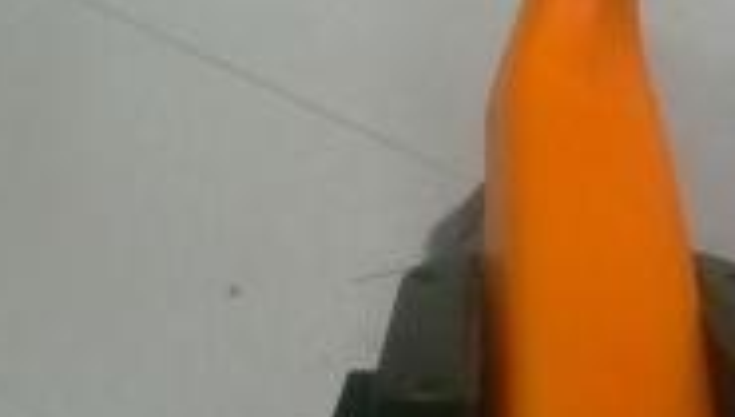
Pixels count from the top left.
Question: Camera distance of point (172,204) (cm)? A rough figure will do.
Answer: 21 cm

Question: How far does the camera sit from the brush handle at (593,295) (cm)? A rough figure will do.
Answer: 9 cm

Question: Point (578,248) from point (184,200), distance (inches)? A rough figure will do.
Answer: 5 in

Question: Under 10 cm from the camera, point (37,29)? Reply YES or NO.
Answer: NO

